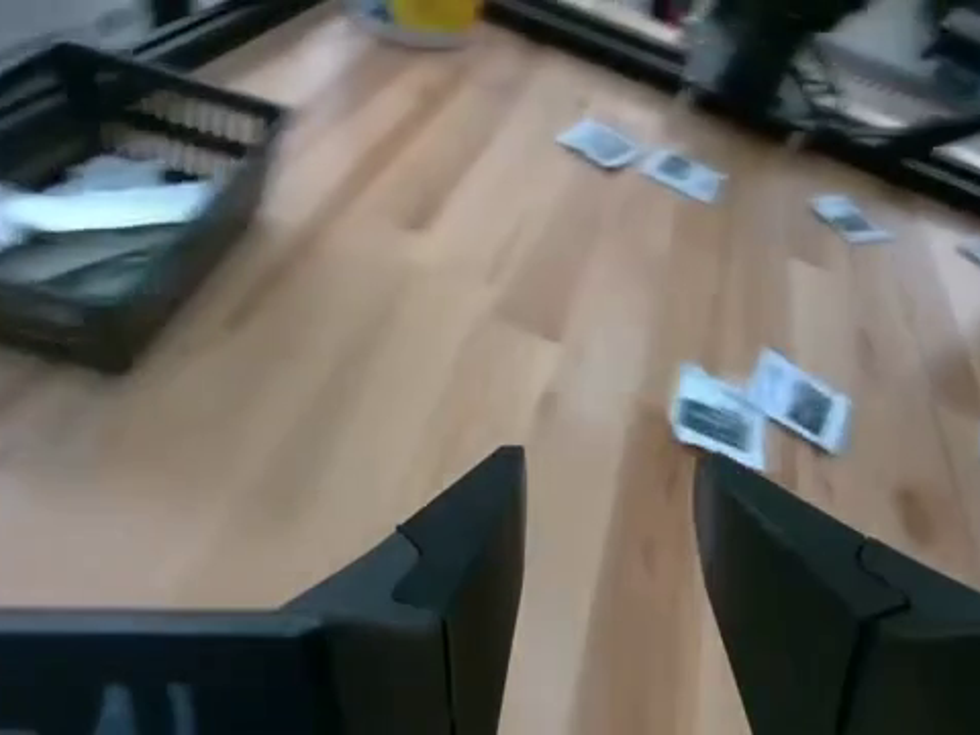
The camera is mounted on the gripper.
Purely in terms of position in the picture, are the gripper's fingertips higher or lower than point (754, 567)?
higher
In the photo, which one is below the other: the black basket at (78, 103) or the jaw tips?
the jaw tips
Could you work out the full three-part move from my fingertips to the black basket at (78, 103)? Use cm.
24.4 to the left, 7.0 up and 24.4 forward
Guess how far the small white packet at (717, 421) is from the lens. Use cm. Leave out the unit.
33.4
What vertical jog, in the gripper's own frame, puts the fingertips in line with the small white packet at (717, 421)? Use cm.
8.1 down
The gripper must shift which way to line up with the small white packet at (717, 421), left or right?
right
